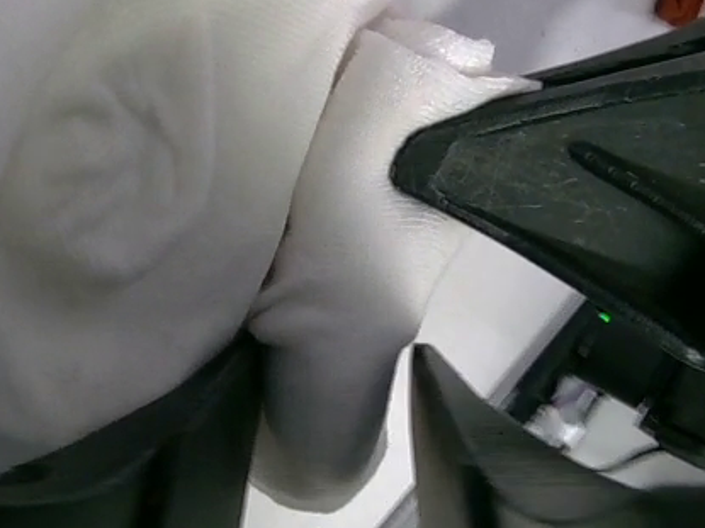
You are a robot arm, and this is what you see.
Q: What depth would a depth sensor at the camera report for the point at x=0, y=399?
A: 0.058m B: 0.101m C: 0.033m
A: B: 0.101m
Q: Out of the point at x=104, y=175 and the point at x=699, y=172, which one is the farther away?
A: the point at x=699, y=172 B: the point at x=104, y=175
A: A: the point at x=699, y=172
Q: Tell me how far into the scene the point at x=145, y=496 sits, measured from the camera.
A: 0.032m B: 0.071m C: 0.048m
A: B: 0.071m
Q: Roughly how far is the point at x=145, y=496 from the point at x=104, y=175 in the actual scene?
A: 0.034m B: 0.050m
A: B: 0.050m
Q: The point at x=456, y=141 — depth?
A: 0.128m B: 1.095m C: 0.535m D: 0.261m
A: A: 0.128m
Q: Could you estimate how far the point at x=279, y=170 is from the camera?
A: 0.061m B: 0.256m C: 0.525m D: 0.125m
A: D: 0.125m
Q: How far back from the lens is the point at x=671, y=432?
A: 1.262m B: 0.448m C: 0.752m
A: B: 0.448m
